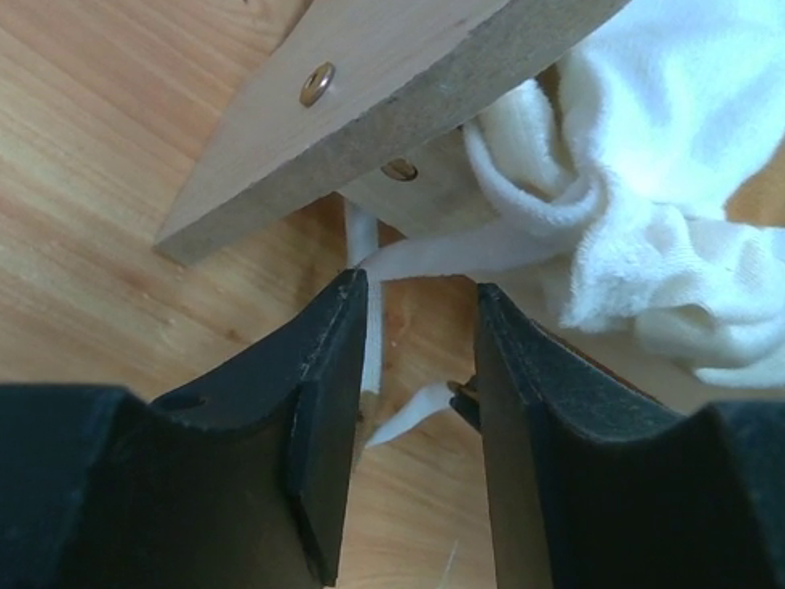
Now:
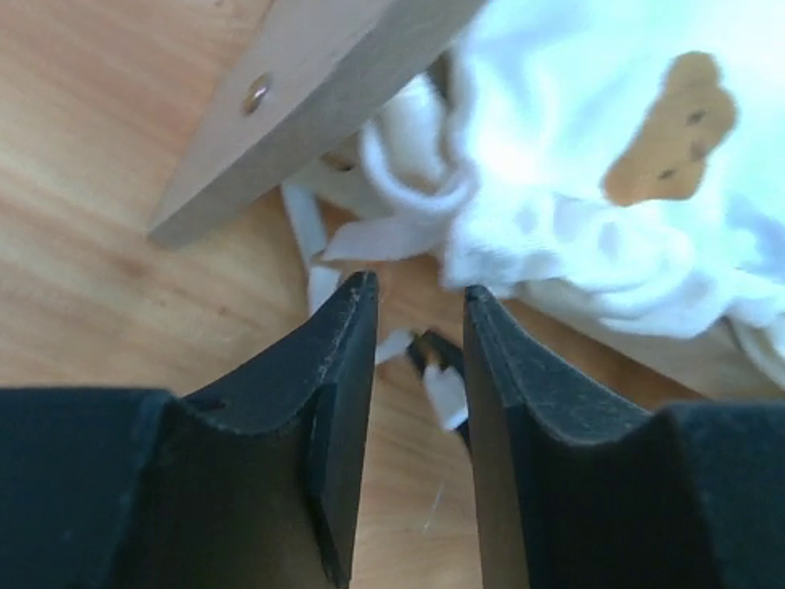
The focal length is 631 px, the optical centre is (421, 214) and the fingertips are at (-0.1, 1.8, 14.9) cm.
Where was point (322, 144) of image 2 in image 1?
[419, 136]
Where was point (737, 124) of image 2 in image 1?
out of view
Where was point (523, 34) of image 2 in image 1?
[651, 28]
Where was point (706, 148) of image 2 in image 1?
out of view
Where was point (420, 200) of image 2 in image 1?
[536, 206]
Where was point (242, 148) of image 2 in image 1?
[303, 144]
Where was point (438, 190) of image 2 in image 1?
[556, 198]
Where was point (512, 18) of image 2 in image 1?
[639, 10]
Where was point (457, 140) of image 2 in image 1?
[584, 142]
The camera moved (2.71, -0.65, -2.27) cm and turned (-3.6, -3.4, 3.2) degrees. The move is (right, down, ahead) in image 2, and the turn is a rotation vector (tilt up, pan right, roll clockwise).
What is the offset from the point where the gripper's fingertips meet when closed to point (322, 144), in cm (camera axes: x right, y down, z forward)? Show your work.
Match in image 1: (419, 136)
Lens distortion: small
Without the rotation = (419, 136) rotated by (3.6, 3.4, -3.2) degrees = (451, 94)
Disparity in x = 451 - 322 = 129 px
Pixels from centre = 451 - 421 = 30 px
Depth = (focal length * move right - pixels from centre * move ahead) / disparity = (631 * 2.71 - 30 * (-2.27)) / 129 = (1710.01 - (-68.1)) / 129 = 1778.11 / 129 = 13.8 cm
Right of the camera = (x - centre x) * depth / focal length = (322 - 421) * 13.8 / 631 = -2.2 cm
Down from the camera = (y - centre y) * depth / focal length = (144 - 214) * 13.8 / 631 = -1.5 cm
From the fingertips = (right, down, depth) - fingertips = (-2.2, -1.5, 13.8) - (-0.1, 1.8, 14.9) = (-2.1, -3.3, -1.1) cm
If I closed now, would that point be between the fingertips? no
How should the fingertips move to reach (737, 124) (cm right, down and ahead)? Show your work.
Match in image 1: out of view, so can't triangulate
Estimated depth ~ 15.0 cm
Right of the camera = (x - centre x) * depth / focal length = (737 - 421) * 15.0 / 631 = 7.5 cm
Down from the camera = (y - centre y) * depth / focal length = (124 - 214) * 15.0 / 631 = -2.1 cm
From the fingertips = (right, down, depth) - fingertips = (7.5, -2.1, 15.0) - (-0.1, 1.8, 14.9) = (7.6, -3.9, 0.1) cm
If I closed now, would that point be between the fingertips? no
